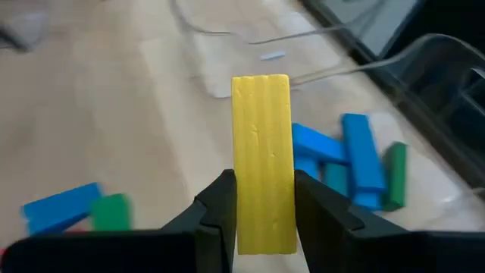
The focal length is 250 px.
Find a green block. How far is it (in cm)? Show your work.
Location: (110, 208)
Endpoints: (91, 213), (130, 211)
Size in pixels = √((130 − 91)² + (213 − 211)²) = 39 px
True size ≈ 3.4 cm
Depth = focal length × true size ÷ size in pixels = 250 × 3.4 ÷ 39 = 21.8 cm
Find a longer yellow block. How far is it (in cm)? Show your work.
Location: (261, 113)
Endpoints: (259, 76), (267, 253)
Size in pixels = √((267 − 259)² + (253 − 76)²) = 177 px
True size ≈ 7.2 cm
Depth = focal length × true size ÷ size in pixels = 250 × 7.2 ÷ 177 = 10.2 cm
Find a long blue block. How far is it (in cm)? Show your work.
Location: (54, 212)
Endpoints: (58, 193), (69, 225)
Size in pixels = √((69 − 58)² + (225 − 193)²) = 34 px
True size ≈ 3.3 cm
Depth = focal length × true size ÷ size in pixels = 250 × 3.3 ÷ 34 = 24.3 cm
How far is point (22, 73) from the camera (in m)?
0.327
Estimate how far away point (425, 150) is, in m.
0.311
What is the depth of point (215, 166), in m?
0.277
